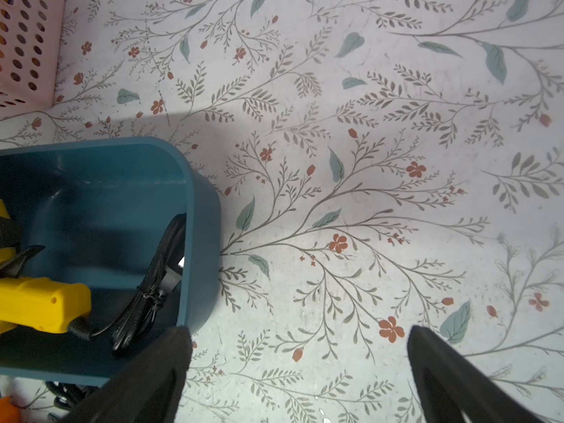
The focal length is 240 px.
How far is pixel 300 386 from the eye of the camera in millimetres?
201

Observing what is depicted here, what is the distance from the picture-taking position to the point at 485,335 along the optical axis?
171mm

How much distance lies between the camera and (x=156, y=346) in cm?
8.6

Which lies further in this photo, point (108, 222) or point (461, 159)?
point (108, 222)

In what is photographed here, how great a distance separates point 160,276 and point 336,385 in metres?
0.173

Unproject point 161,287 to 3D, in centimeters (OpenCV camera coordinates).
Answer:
(-10.6, 6.2, 21.9)

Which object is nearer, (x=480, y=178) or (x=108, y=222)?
(x=480, y=178)

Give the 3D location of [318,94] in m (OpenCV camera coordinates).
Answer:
(0.037, -0.109, 0.232)

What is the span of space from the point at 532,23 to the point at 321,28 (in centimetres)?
18.9

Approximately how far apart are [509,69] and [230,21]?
0.930 ft

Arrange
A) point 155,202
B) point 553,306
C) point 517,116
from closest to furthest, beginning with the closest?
1. point 553,306
2. point 517,116
3. point 155,202

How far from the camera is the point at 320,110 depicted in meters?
0.229

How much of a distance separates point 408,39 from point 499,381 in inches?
11.02

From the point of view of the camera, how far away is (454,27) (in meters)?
0.207

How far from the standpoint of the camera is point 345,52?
230 mm

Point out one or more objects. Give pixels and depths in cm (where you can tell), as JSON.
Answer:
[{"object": "yellow glue gun", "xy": [26, 299], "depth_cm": 20.8}, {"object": "table", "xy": [402, 220], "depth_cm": 19.7}, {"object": "storage box", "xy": [200, 226]}]

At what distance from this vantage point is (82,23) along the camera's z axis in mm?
327

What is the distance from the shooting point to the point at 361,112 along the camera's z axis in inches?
8.59
